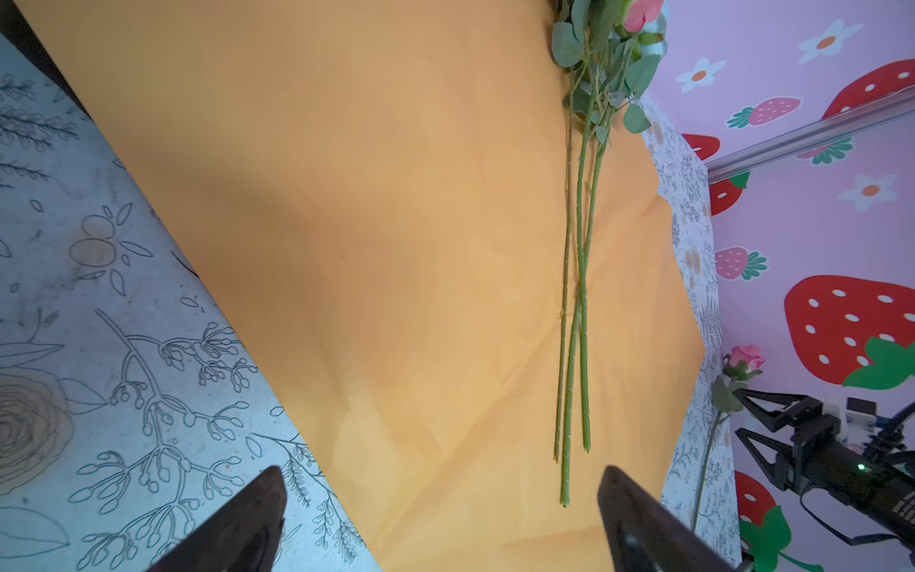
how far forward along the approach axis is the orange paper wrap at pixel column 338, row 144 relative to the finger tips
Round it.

15 centimeters

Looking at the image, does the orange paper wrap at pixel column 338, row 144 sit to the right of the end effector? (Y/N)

N

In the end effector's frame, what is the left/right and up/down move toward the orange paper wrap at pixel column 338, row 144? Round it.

6 centimeters to the left, 8 centimeters up

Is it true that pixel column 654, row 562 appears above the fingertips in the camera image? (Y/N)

N

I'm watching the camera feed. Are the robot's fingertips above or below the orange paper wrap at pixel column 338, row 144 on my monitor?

below

